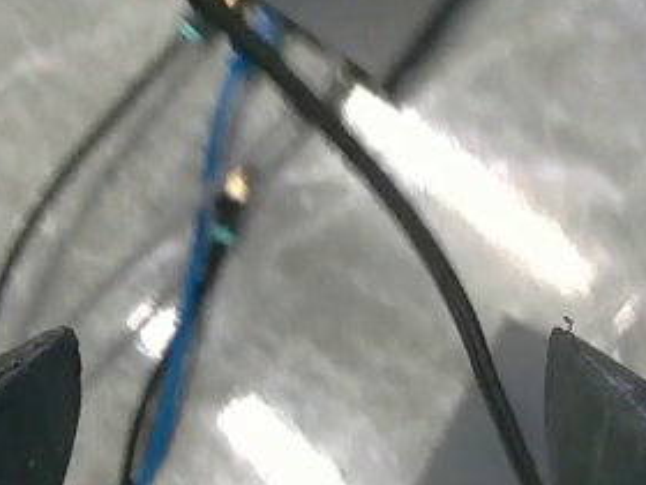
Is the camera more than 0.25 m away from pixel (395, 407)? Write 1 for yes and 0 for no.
1

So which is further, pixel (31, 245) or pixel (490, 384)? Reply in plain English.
Of pixel (31, 245) and pixel (490, 384), the one sitting further away is pixel (31, 245).

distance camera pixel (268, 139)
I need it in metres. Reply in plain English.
The depth of pixel (268, 139) is 0.445 m.

